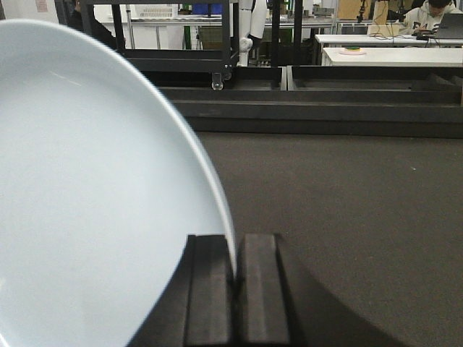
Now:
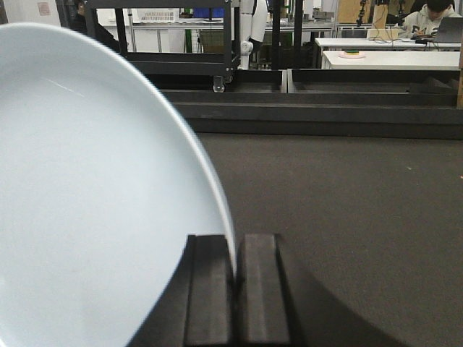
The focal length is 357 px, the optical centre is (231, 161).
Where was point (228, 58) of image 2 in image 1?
[227, 54]
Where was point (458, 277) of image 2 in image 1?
out of view
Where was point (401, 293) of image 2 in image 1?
[407, 302]
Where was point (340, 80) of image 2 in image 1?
[341, 77]
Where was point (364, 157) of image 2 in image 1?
[366, 156]
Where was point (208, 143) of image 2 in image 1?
[207, 142]
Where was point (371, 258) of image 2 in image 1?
[375, 264]
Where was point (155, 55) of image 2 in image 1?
[153, 52]
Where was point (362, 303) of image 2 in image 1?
[366, 313]
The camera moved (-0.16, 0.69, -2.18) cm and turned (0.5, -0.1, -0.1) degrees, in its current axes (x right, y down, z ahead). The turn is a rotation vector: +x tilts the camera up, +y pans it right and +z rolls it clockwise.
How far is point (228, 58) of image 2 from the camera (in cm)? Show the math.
In image 1: (227, 54)
Lens distortion: small
Without the rotation = (227, 54) rotated by (-0.5, 0.1, 0.1) degrees = (228, 57)
Parallax in y = 57 − 58 = -1 px, too small to triangulate
Estimated depth ≈ 164.6 cm
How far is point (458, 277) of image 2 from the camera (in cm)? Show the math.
In image 1: out of view, so can't triangulate
Estimated depth ≈ 48.3 cm
